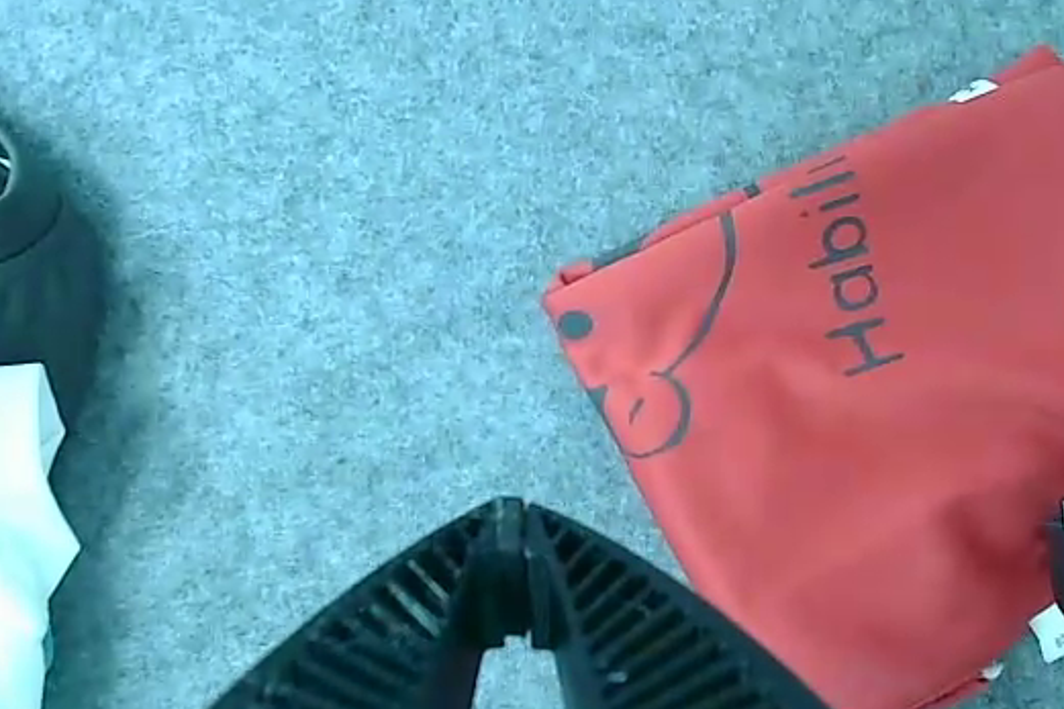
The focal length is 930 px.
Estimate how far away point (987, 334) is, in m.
0.261
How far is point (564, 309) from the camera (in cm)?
26.8
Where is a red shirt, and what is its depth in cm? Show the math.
Location: (924, 426)
Endpoints: (833, 150), (1045, 606)
Span in the image = √((1045 - 833)² + (606 - 150)²) = 503 px
True span ≈ 14.2 cm
Depth = focal length × true span / span in the image = 930 × 14.2 / 503 = 26.3 cm
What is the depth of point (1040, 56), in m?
0.272
